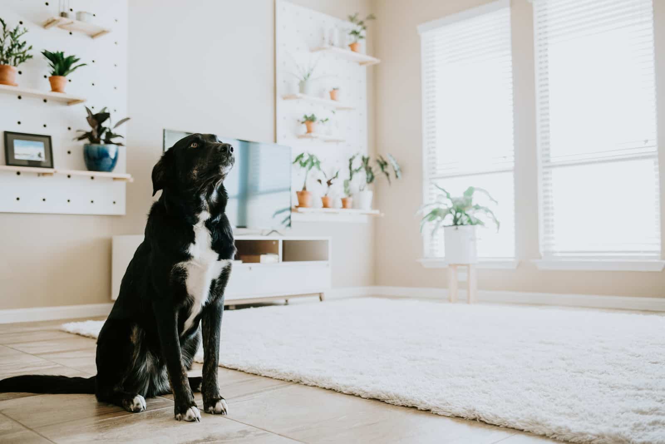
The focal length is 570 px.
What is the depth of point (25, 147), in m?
3.500
